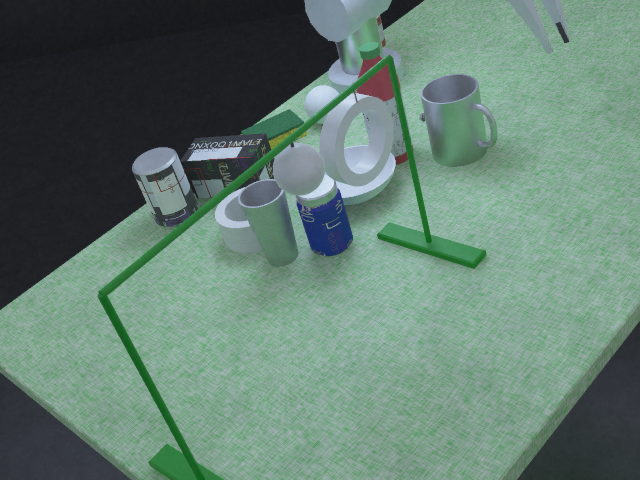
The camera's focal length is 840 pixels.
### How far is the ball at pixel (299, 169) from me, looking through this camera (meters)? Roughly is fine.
0.9

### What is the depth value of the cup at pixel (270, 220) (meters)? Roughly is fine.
1.1

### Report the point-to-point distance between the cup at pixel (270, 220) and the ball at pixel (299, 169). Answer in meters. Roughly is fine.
0.3

